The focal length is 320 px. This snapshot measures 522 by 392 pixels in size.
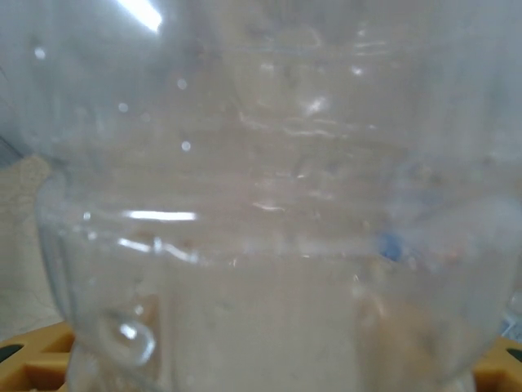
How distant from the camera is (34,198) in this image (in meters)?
0.482

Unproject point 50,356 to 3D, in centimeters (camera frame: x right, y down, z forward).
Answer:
(-3.9, 3.1, 6.0)

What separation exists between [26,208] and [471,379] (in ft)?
1.852

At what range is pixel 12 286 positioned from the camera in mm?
398

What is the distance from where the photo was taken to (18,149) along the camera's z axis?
59.0cm

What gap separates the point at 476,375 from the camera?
0.189ft

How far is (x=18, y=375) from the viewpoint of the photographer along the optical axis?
0.180 feet

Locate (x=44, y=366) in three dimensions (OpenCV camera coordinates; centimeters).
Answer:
(-3.9, 3.1, 5.8)

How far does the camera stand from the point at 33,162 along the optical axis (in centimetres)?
53.0

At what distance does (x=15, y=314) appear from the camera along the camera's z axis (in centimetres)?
37.7

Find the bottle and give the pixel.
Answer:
[261, 203]

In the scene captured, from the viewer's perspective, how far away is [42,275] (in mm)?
404
